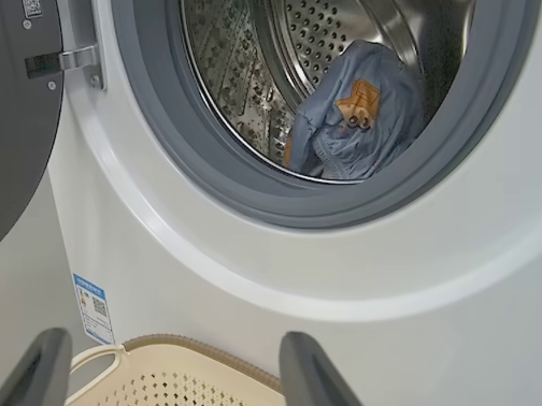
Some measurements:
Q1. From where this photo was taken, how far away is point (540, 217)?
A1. about 35.4 centimetres

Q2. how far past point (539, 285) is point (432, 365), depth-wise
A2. about 6.3 centimetres

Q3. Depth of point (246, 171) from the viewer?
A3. about 50.7 centimetres

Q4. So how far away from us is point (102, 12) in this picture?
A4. about 47.9 centimetres

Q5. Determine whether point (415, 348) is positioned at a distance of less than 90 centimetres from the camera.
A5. yes

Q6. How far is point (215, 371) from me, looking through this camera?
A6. about 54.8 centimetres

